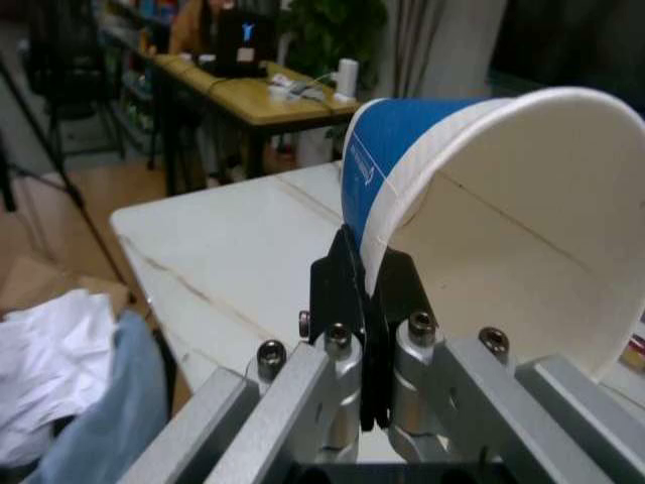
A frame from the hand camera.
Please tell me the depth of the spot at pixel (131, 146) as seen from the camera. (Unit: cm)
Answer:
277.3 centimetres.
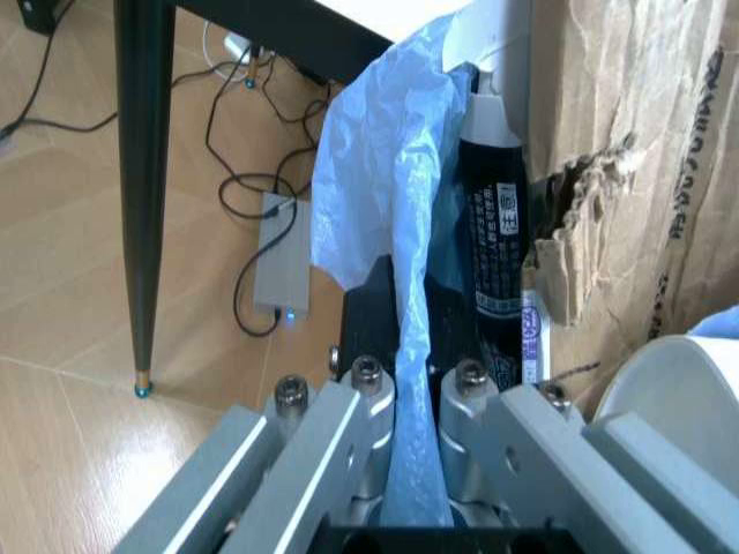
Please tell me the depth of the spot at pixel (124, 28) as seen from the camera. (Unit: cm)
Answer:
29.8 centimetres.
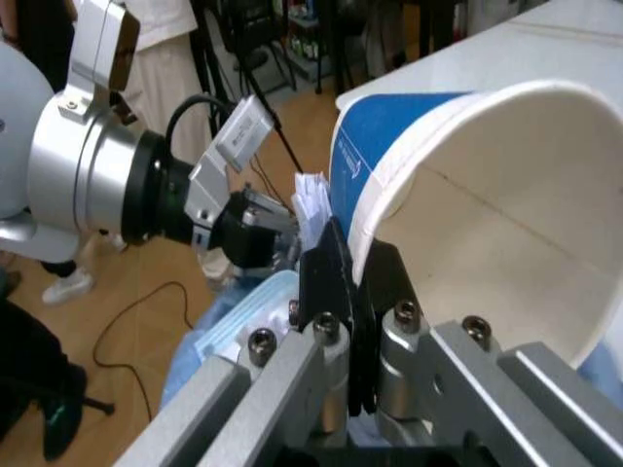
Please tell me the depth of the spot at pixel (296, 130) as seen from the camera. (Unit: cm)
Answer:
230.1 centimetres.
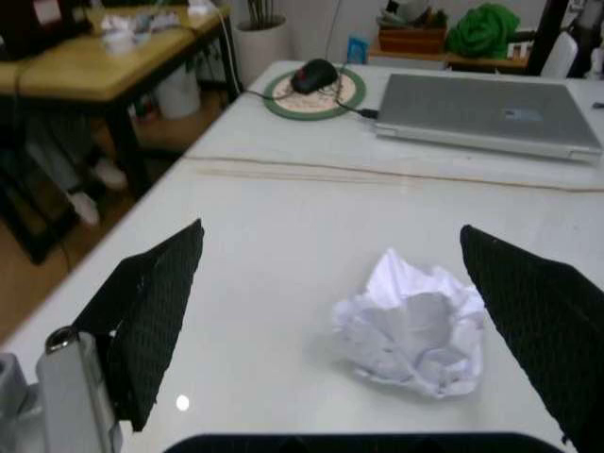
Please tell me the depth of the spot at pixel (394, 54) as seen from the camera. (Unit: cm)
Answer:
185.2 centimetres.
